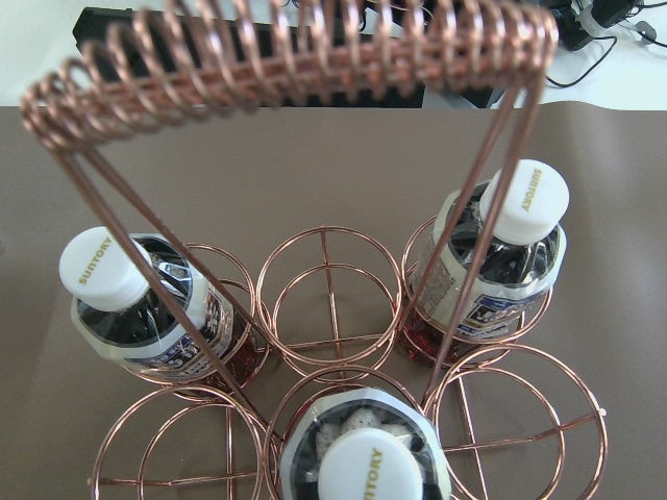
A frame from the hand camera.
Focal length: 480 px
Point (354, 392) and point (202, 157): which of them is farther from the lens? Point (202, 157).
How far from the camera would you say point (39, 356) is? About 394 millimeters.
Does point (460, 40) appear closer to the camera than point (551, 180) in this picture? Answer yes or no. Yes.
